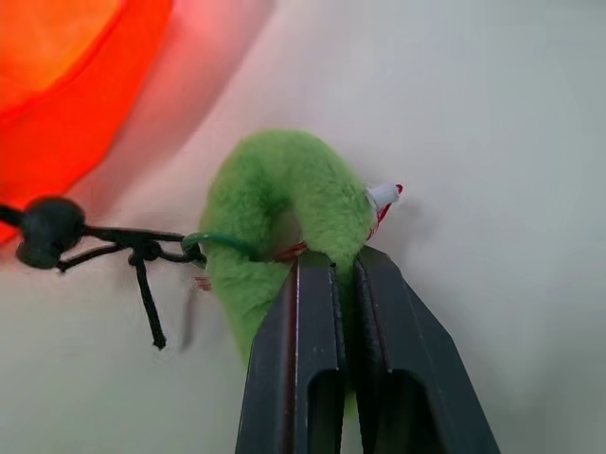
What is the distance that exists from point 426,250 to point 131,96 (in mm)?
130

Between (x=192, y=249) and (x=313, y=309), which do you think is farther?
(x=192, y=249)

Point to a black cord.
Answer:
(113,236)

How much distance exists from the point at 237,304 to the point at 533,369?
0.07m

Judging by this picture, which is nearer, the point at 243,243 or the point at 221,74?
the point at 243,243

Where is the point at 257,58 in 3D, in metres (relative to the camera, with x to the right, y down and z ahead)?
(-0.018, -0.071, 0.158)

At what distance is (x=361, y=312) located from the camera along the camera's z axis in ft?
0.23

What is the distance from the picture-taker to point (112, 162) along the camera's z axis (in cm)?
14.8

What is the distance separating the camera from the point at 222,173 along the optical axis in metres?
0.10

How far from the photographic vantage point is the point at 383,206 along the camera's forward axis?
98mm

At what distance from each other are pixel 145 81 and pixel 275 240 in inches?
4.09

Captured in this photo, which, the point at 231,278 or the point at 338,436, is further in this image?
the point at 231,278

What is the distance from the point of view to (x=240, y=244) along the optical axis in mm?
97

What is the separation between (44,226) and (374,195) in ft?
0.30

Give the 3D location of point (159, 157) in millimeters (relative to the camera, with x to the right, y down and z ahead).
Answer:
(-55, -27, 146)

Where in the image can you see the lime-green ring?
(283,200)

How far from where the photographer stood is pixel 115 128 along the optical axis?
0.15 metres

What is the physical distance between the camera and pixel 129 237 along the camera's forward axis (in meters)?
0.12

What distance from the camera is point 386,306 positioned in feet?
0.22
